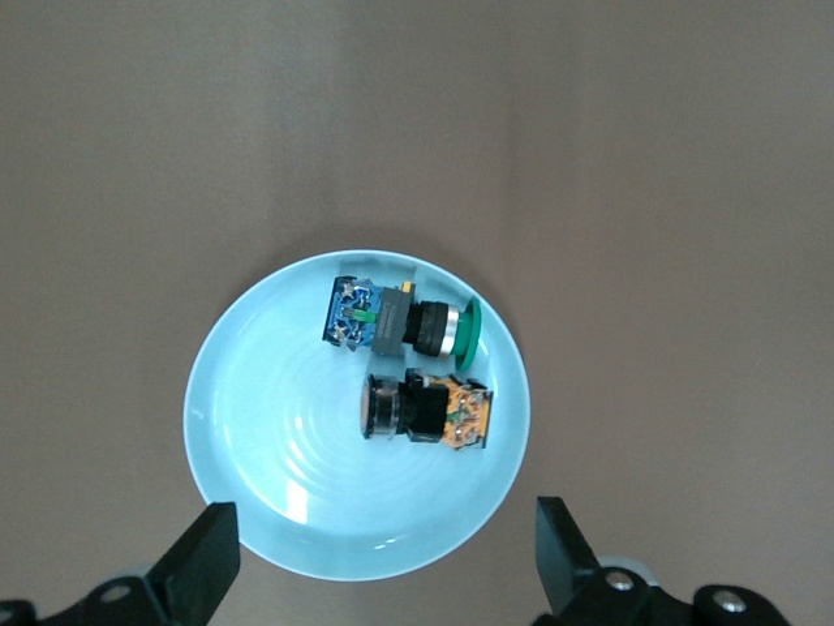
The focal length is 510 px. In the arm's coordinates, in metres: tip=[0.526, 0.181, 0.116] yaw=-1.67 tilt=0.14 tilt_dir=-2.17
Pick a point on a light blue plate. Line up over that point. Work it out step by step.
Light blue plate: pixel (336, 505)
Going straight down, the gripper lands at: (378, 414)
Gap right in the image ≈ -0.025 m
Gap up in the image ≈ -0.066 m
Image right, in the arm's axes = (cos(yaw), sin(yaw)) = (cos(-1.67), sin(-1.67)) = (-0.099, -0.995)
Image up, in the arm's axes = (-sin(yaw), cos(yaw)) = (0.995, -0.099)
Move = gap right × image right + gap up × image up = -0.025 × (-0.099, -0.995) + (-0.066) × (0.995, -0.099) = (-0.063, 0.031) m
New position = tip + move = (0.526, 0.181) + (-0.063, 0.031) = (0.463, 0.212) m
Distance to move = √((-0.063)² + 0.031²) = 0.070 m
Lined up already (within 0.02 m)? 0.070 ≥ 0.02, so no
